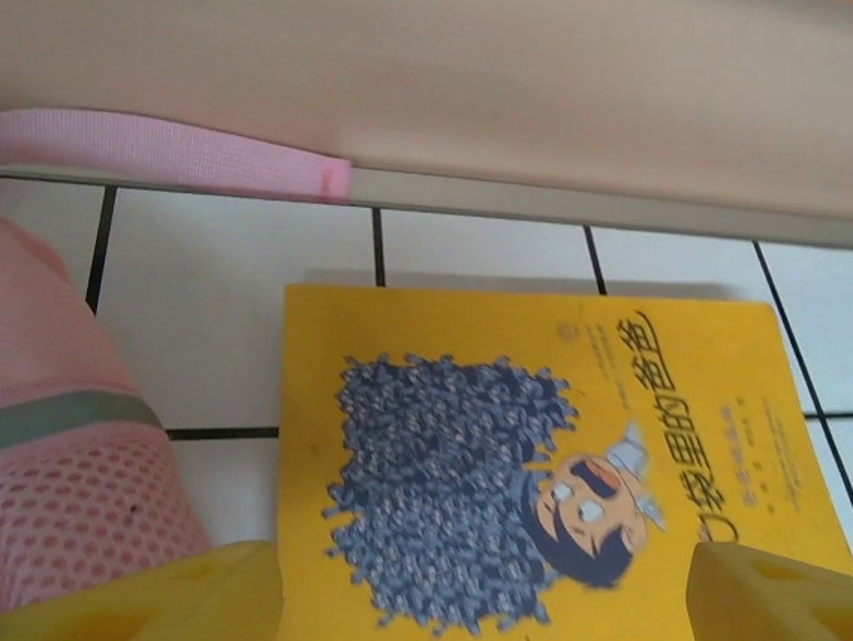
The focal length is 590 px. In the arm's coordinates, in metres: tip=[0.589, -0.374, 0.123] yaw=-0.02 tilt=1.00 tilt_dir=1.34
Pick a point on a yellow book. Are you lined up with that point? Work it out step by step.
Yellow book: at (511, 469)
Where the gripper would land if it went straight down: (384, 618)
Error right in the image: about 0.039 m
Error up in the image: about 0.048 m
Image right, in the arm's axes = (cos(yaw), sin(yaw)) = (cos(-0.02), sin(-0.02)) = (1.000, -0.020)
Image up, in the arm's axes = (-sin(yaw), cos(yaw)) = (0.020, 1.000)
Move = error right * image right + error up * image up = 0.039 * (1.000, -0.020) + 0.048 * (0.020, 1.000) = (0.040, 0.047) m
Target = tip + move = (0.589, -0.374) + (0.040, 0.047) = (0.629, -0.327) m
Length of the move = sqrt(0.040^2 + 0.047^2) = 0.062 m
Lined up (within 0.02 m)? 0.062 >= 0.02, so no
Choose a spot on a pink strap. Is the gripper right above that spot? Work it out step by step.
Pink strap: at (135, 147)
Where the gripper would land if it went straight down: (384, 618)
Error right in the image: about -0.107 m
Error up in the image: about 0.162 m
Image right, in the arm's axes = (cos(yaw), sin(yaw)) = (cos(-0.02), sin(-0.02)) = (1.000, -0.020)
Image up, in the arm's axes = (-sin(yaw), cos(yaw)) = (0.020, 1.000)
Move = error right * image right + error up * image up = -0.107 * (1.000, -0.020) + 0.162 * (0.020, 1.000) = (-0.104, 0.164) m
Target = tip + move = (0.589, -0.374) + (-0.104, 0.164) = (0.485, -0.210) m
Length of the move = sqrt((-0.104)^2 + 0.164^2) = 0.194 m
Lined up (within 0.02 m)? 0.194 >= 0.02, so no
